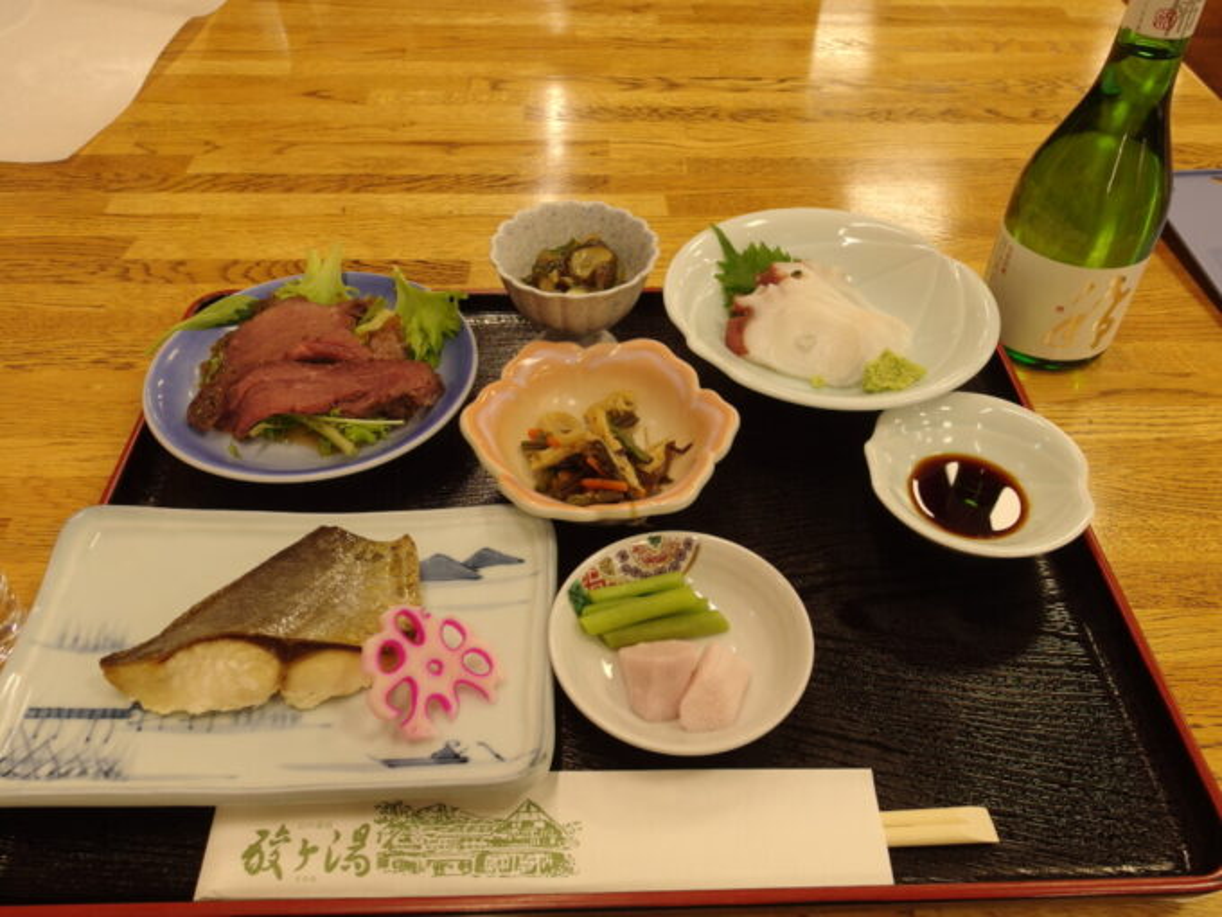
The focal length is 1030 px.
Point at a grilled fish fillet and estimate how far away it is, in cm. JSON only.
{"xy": [274, 630], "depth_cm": 30.8}
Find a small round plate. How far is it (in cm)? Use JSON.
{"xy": [872, 270], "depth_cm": 45.0}
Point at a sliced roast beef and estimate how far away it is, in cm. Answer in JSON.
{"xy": [329, 391], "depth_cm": 39.2}
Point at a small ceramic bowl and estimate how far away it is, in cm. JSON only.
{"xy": [583, 391], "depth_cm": 39.8}
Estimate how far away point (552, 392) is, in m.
0.394
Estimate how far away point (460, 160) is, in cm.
59.4
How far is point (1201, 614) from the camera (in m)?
0.354
